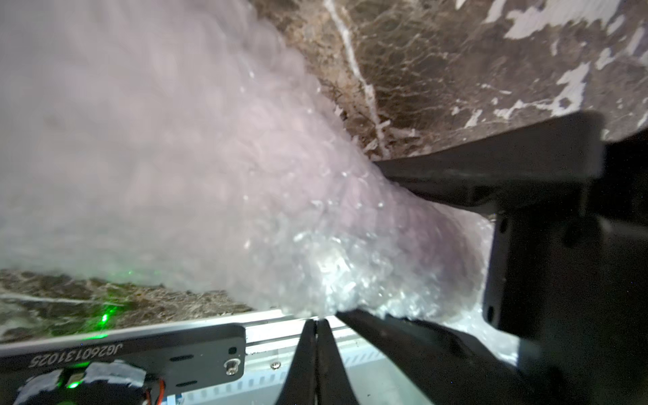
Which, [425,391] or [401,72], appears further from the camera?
[401,72]

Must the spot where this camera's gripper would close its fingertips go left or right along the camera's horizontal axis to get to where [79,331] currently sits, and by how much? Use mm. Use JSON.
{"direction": "left", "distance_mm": 145}

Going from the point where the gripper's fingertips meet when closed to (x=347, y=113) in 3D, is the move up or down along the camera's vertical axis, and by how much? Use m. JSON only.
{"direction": "up", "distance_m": 0.090}

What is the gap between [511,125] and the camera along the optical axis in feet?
0.466

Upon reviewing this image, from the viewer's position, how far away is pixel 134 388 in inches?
5.90

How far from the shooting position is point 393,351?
3.19 inches

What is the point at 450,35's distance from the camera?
10.3cm

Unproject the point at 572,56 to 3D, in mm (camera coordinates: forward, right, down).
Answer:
(126, 143, -76)

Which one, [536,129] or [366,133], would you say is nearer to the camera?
[536,129]

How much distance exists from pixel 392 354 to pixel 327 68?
10.7 centimetres

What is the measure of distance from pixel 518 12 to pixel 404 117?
6.4cm

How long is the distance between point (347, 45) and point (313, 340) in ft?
0.353

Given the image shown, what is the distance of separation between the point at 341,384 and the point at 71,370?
0.578ft

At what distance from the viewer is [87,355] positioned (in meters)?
0.141

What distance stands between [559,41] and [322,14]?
0.429ft

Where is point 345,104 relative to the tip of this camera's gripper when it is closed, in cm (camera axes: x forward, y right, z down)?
(1.1, 1.3, -9.3)

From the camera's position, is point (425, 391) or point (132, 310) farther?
point (132, 310)

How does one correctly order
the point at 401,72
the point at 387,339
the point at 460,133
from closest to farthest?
the point at 387,339, the point at 401,72, the point at 460,133

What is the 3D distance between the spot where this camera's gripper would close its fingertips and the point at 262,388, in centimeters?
21.7

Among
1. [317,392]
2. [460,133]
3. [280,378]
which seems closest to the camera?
[317,392]

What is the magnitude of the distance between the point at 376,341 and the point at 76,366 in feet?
0.592

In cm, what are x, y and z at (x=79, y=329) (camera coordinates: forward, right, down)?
(13.8, -14.4, 7.3)

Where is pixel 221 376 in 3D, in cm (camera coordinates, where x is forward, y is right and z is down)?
(16.7, -7.0, 12.0)

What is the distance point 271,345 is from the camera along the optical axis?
0.208 meters

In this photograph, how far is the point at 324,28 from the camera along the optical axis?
0.289 feet

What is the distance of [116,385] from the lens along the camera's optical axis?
0.466 feet

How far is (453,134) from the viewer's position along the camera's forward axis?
13.3 cm
